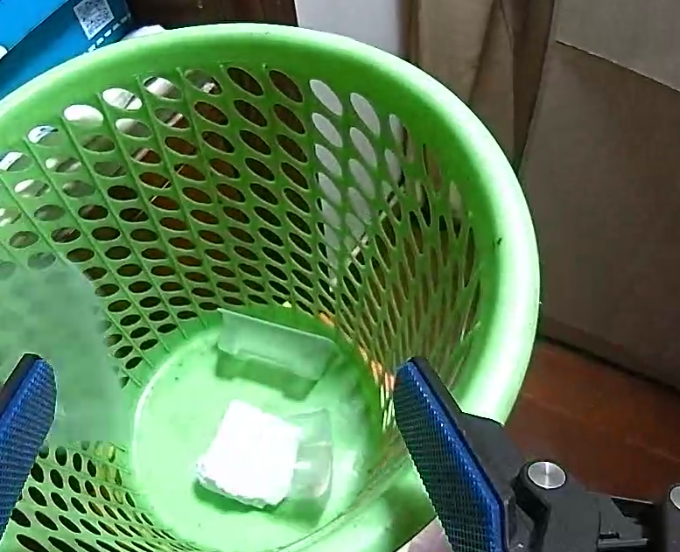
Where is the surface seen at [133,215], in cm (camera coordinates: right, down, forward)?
(-13.2, -3.8, 32.8)

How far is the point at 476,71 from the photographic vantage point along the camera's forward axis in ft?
2.130

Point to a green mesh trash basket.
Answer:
(501, 200)

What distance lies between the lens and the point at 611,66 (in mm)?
429

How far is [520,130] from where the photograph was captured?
0.833 metres

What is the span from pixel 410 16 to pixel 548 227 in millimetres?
324

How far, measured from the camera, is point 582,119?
495 millimetres

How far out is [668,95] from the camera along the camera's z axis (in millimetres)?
414

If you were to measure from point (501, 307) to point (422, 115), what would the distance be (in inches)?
3.77

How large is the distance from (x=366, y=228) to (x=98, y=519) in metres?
0.216

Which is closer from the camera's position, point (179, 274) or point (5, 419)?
point (5, 419)

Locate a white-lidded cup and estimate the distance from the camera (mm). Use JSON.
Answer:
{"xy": [251, 454], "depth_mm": 364}

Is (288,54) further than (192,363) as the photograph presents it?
No

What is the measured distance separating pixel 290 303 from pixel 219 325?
0.062 meters

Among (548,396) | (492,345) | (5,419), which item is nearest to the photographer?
(5,419)

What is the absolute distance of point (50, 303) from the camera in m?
0.285

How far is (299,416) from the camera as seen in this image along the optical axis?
15.37 inches

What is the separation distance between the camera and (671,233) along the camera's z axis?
0.533 meters

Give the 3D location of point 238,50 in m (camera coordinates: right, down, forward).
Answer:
(-0.049, -0.114, 0.254)
